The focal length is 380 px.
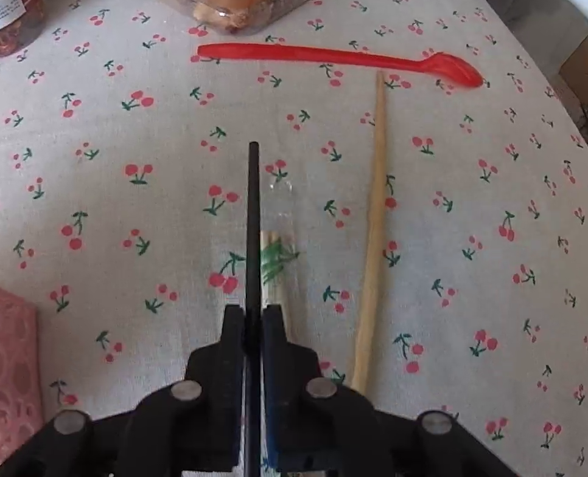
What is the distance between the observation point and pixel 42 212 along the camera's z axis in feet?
0.491

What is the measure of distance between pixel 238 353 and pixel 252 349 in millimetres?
20

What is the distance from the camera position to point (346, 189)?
6.95 inches

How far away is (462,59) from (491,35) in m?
0.068

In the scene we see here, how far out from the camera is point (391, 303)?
0.160m

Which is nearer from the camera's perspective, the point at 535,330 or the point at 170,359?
the point at 170,359

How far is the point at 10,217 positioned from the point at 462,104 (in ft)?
0.869

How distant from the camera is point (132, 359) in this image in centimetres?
13.7

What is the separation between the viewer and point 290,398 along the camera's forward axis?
77 millimetres

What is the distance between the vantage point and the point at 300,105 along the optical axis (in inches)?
7.44

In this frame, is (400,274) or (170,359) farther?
(400,274)

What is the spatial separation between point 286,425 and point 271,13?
21.8cm

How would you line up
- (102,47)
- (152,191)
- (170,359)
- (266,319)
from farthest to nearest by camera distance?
(102,47), (152,191), (170,359), (266,319)

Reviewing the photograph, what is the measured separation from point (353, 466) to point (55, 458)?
0.055 meters

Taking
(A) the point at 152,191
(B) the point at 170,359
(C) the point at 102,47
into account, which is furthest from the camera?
(C) the point at 102,47

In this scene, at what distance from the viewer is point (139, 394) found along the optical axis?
13.3 centimetres

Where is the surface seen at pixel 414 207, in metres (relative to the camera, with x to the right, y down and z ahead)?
(0.060, -0.015, 0.179)

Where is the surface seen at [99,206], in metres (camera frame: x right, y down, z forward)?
(-0.089, -0.014, 0.156)

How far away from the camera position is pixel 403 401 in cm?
14.6

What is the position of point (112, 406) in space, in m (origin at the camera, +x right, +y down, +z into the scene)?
(-0.072, 0.070, 0.129)

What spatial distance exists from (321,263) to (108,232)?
9.6 cm

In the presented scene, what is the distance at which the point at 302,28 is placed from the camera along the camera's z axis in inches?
8.25

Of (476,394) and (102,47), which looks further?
(102,47)
